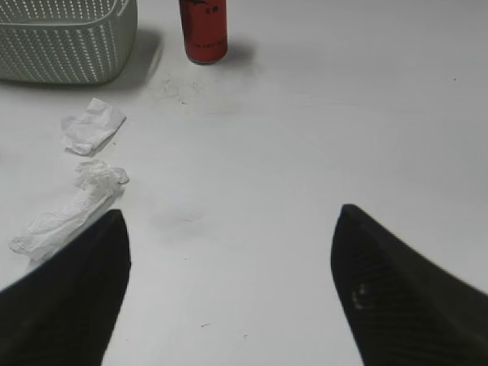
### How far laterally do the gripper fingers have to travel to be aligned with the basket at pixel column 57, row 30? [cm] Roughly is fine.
Approximately 17 centimetres left.

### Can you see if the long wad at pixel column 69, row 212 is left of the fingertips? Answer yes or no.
yes

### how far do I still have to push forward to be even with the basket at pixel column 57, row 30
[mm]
Around 326 millimetres forward.

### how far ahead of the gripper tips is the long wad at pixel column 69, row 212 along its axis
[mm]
About 202 millimetres along the axis.

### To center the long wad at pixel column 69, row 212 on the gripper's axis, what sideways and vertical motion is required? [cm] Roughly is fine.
Move 14 centimetres left and 12 centimetres down.

